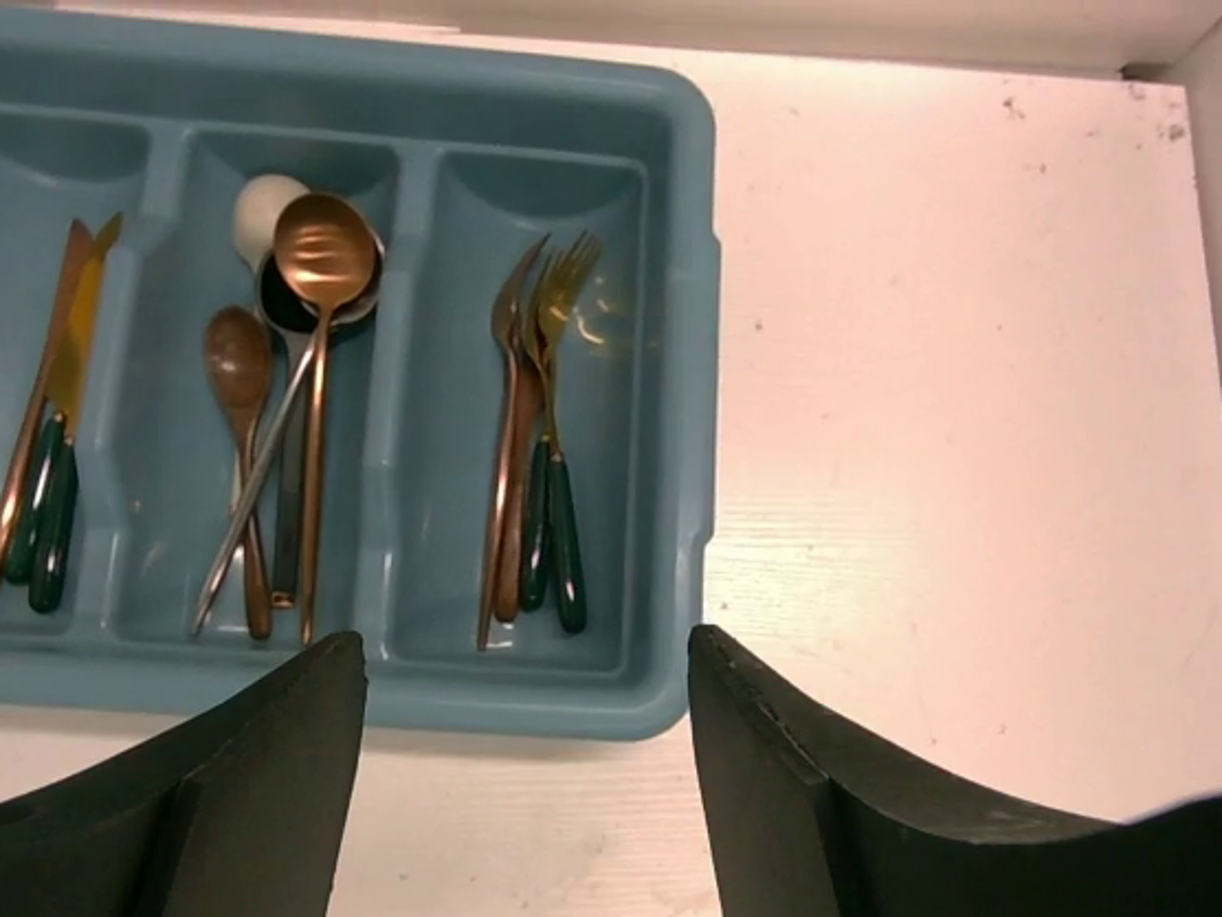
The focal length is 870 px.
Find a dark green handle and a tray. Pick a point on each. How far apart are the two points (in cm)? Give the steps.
Dark green handle: at (568, 577), depth ≈ 41.3 cm
Tray: at (3, 122), depth ≈ 41.4 cm
Difference across the image ≈ 35.0 cm
Depth difference = 41.4 - 41.3 = 0.1 cm
Straight-line distance = sqrt(difference across the image^2 + depth difference^2) = sqrt(35.0^2 + 0.1^2) = 35.0 cm
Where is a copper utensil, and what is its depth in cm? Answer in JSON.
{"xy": [236, 341], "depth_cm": 41.6}
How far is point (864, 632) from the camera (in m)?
0.443
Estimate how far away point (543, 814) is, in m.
0.419
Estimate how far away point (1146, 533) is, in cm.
46.2
